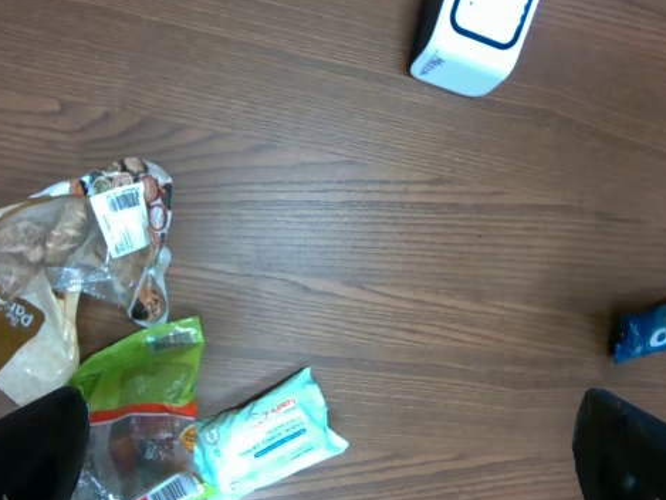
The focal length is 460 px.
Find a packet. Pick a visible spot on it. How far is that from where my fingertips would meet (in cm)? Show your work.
Where the fingertips would meet: pixel (319, 414), depth ~ 9.5 cm
Packet: pixel (263, 441), depth ~ 40.0 cm
Ahead = object depth - fingertip depth = 40.0 - 9.5 = 30.5 cm
Right of the fingertips ~ -5.2 cm
Down from the fingertips ~ 13.1 cm
Total distance = sqrt(ahead**2 + right**2 + down**2) = sqrt(30.5**2 + (-5.2)**2 + 13.1**2) = 33.6 cm
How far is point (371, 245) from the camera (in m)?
0.46
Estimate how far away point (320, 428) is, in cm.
41.8
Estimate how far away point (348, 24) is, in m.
0.46
